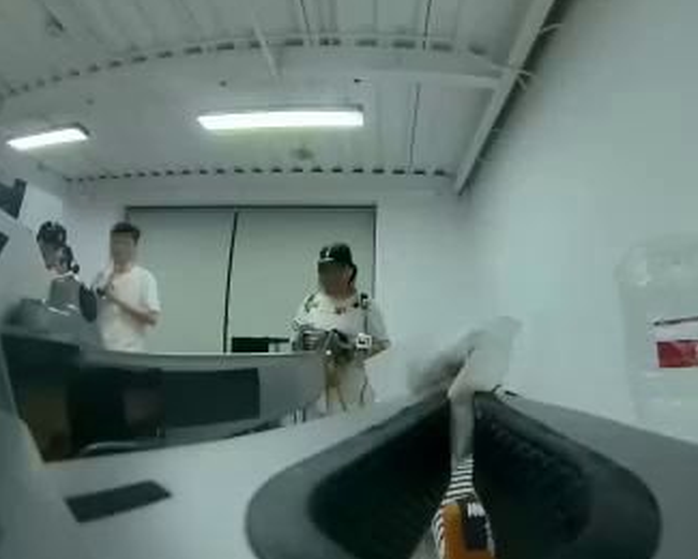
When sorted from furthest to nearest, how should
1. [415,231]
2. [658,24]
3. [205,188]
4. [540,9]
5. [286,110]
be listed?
[205,188] → [415,231] → [286,110] → [540,9] → [658,24]

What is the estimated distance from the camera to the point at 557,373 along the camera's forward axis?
144.5 cm

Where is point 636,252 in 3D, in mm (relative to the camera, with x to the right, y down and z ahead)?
(606, -41, 511)

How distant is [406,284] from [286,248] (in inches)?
58.16

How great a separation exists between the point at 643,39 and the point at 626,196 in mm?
594

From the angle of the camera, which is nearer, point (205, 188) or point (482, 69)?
point (482, 69)

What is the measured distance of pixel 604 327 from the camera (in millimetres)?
1016

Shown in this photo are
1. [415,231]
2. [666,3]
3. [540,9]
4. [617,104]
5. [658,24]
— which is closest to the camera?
[666,3]

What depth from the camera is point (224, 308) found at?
3979 mm

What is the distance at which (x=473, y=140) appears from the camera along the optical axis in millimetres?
2451

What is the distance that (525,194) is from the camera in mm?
1824

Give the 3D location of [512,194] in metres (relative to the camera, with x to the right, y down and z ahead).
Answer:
(1.141, -0.604, 2.055)

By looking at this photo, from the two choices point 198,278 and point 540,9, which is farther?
point 198,278

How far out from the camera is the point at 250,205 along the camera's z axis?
407.1 centimetres

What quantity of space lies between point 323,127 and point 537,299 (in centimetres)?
234.0

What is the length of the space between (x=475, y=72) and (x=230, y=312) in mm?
3539

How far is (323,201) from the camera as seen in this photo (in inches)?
149.42

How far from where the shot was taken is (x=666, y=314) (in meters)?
0.436

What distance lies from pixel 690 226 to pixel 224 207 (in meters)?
4.461

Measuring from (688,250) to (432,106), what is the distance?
93.21 inches

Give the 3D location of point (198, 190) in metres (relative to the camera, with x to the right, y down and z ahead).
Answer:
(-1.909, -1.035, 4.086)

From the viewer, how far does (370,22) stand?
161.6 centimetres
